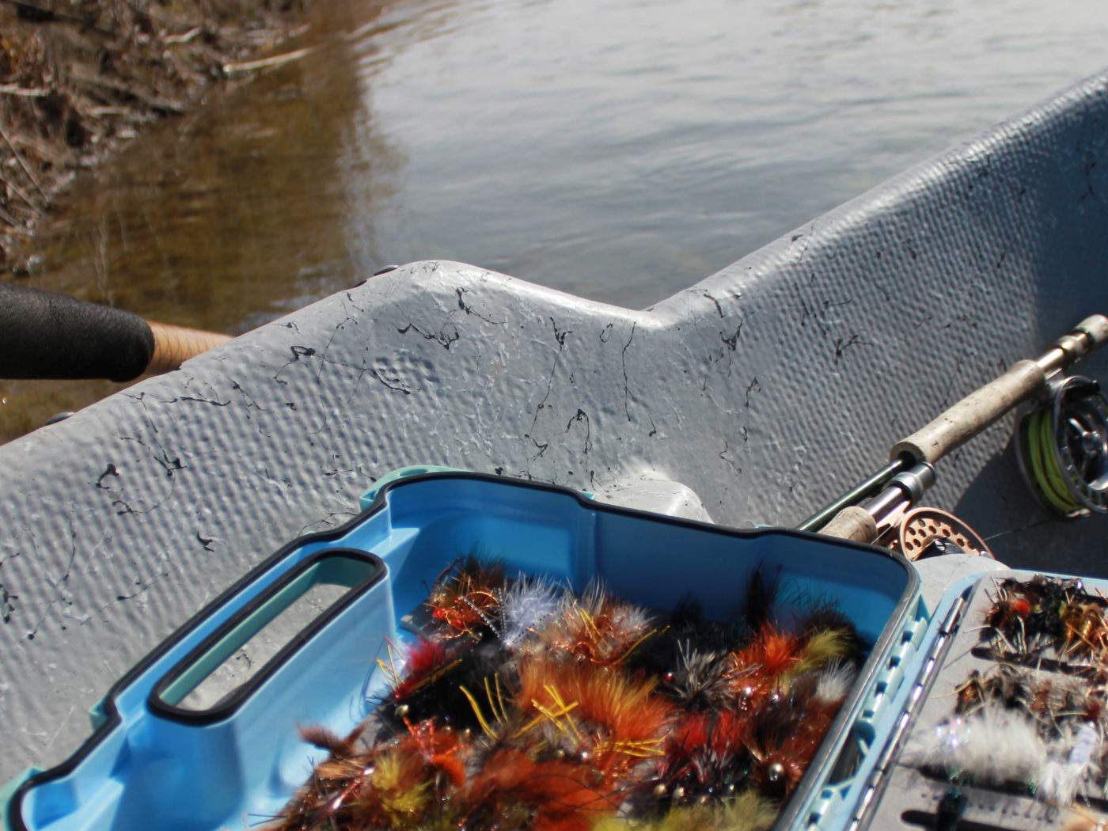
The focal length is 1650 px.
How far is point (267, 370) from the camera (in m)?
0.69
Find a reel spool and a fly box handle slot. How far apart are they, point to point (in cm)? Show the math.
Reel spool: pixel (1072, 449), depth ~ 100.2 cm
Fly box handle slot: pixel (264, 635), depth ~ 66.6 cm
Difference across the image ~ 43.2 cm
Depth difference = 100.2 - 66.6 = 33.6 cm
Distance = sqrt(difference across the image**2 + depth difference**2) = sqrt(43.2**2 + 33.6**2) = 54.7 cm
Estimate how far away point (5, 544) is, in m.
0.61
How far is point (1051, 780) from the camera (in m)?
0.52
